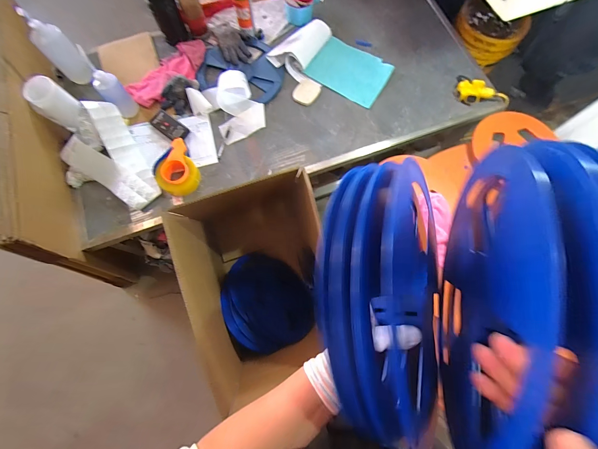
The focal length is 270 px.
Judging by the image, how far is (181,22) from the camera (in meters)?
1.045

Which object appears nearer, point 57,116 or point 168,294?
point 57,116

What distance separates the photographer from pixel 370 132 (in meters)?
0.987

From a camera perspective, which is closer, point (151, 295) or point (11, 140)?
point (11, 140)

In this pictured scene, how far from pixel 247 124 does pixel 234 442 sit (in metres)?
0.939

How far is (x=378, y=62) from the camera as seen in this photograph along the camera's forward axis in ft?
3.461

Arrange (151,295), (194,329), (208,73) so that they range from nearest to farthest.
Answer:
(194,329)
(208,73)
(151,295)

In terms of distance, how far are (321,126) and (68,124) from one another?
842 mm

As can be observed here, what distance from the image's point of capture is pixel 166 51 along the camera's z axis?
1149 mm

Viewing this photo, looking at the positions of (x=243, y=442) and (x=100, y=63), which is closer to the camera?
(x=243, y=442)

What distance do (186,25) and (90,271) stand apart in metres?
0.999

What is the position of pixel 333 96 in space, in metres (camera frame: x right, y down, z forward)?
(0.126, -0.471, 1.009)

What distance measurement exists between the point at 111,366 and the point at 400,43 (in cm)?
195.9

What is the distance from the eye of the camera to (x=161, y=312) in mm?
1424

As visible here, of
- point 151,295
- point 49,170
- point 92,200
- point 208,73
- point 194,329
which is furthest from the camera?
point 151,295

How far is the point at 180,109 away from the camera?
1.006 meters

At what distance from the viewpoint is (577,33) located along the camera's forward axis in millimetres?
1393

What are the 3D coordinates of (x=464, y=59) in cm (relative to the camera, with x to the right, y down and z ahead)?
(64.5, -64.3, 106.6)

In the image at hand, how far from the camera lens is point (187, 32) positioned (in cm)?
108.1

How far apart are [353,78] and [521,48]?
1353mm

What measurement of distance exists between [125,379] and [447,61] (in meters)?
2.119

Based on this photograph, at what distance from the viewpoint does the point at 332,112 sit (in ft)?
3.280

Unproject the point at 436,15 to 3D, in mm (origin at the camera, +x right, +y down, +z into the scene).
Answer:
(561, -853, 1121)
